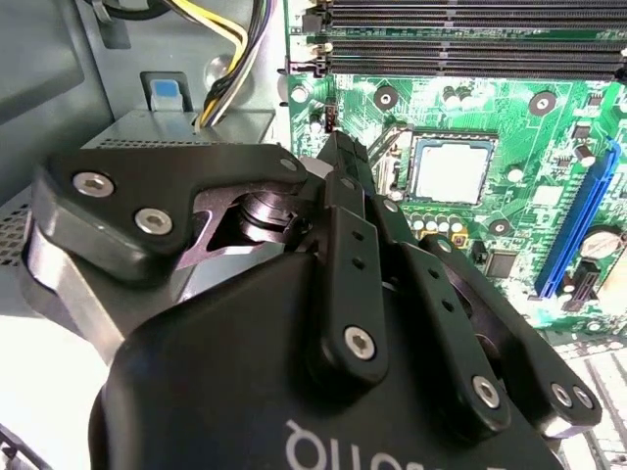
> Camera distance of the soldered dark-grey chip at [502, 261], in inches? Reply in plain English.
Roughly 9.7in.
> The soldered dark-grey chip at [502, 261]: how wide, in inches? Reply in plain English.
Around 0.6in across.
